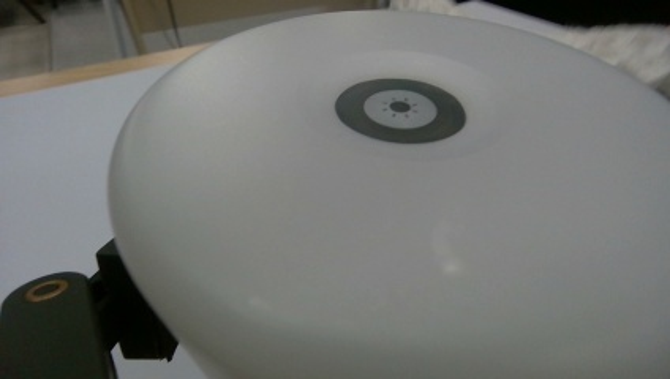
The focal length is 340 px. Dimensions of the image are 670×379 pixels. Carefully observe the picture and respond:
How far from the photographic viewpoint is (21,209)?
0.207 meters

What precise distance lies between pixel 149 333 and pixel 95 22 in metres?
3.128

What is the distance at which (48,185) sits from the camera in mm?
222

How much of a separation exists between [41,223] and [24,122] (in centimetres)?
13.2

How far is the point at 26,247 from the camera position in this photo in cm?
18.7

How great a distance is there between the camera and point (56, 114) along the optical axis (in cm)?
28.4

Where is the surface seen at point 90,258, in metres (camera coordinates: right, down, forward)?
(-0.131, 0.037, 0.182)

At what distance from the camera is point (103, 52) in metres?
2.041

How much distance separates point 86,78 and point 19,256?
0.855 ft

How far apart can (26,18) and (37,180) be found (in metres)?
3.252

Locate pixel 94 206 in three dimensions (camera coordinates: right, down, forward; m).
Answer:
(-0.149, 0.010, 0.210)

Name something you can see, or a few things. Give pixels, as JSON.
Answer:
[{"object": "disc", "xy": [395, 221]}]

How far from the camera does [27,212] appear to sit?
0.205 m

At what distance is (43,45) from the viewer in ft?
6.960

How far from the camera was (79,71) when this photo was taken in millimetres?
381
